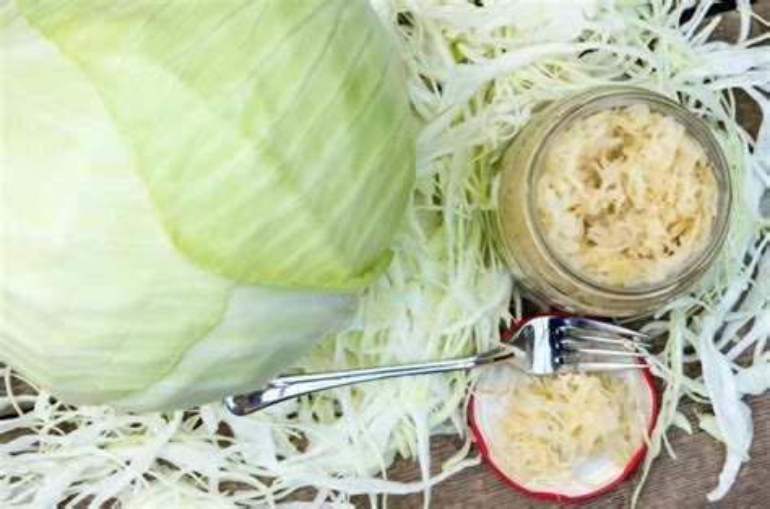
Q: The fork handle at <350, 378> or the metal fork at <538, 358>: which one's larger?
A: The metal fork
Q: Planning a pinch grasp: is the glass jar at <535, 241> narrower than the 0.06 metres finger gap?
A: Nope
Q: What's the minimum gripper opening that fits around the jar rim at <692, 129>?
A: Roughly 0.083 metres
